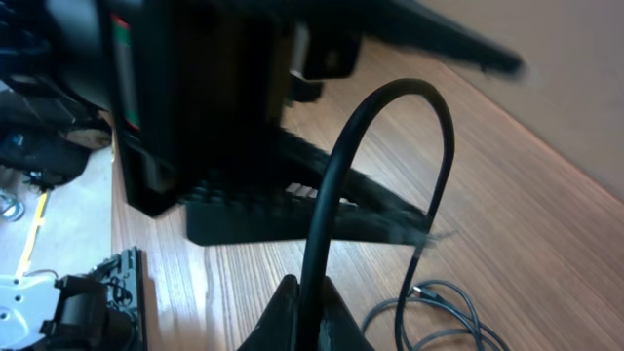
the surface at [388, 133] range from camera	62.9 centimeters
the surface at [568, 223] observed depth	46.3 centimeters
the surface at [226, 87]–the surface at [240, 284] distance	45.6 centimeters
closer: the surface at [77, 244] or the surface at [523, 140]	the surface at [523, 140]
